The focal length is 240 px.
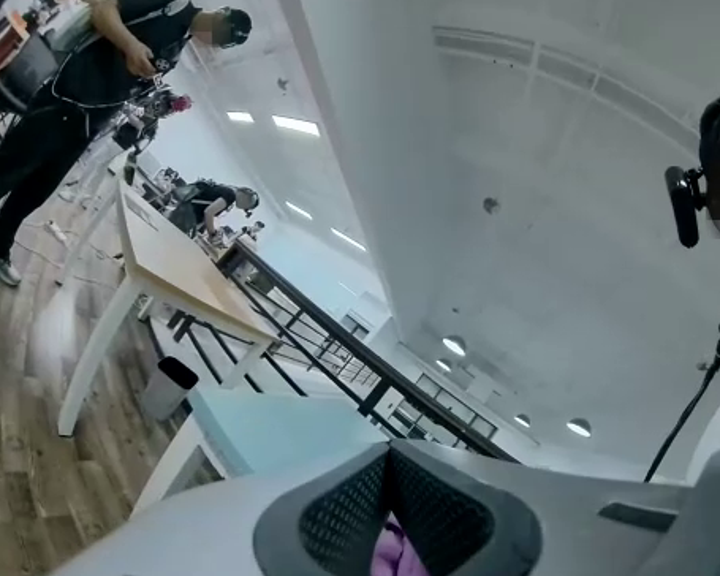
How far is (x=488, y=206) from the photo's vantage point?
2274mm

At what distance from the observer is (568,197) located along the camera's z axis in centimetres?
200.1

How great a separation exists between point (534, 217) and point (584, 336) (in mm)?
2278

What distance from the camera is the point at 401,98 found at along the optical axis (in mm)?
2011

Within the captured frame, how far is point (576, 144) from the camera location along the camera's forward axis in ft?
5.231

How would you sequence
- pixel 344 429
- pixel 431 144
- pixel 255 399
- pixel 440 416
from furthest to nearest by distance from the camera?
pixel 431 144 → pixel 440 416 → pixel 344 429 → pixel 255 399

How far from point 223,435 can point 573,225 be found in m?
3.419

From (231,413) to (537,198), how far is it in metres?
3.301

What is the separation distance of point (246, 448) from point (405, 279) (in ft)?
14.743

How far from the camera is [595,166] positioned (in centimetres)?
156.6

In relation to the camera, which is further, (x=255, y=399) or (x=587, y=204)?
(x=587, y=204)

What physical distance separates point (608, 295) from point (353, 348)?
344.1 cm

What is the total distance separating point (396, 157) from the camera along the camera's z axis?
251.1 cm

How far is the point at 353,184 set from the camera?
8.140 ft

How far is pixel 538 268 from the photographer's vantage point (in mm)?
2924

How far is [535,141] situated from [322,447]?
3055 millimetres

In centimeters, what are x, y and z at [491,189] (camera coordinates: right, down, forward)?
(165.2, -133.0, 273.0)

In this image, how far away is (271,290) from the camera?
2739mm

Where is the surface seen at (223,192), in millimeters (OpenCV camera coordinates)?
(-1371, -975, 2239)

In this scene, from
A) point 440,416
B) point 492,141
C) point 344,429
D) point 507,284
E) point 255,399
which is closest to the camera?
point 255,399

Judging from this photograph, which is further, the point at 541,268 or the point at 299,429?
the point at 541,268

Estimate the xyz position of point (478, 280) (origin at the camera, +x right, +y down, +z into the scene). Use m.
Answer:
(2.175, -0.169, 4.069)

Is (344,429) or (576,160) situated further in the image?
(576,160)
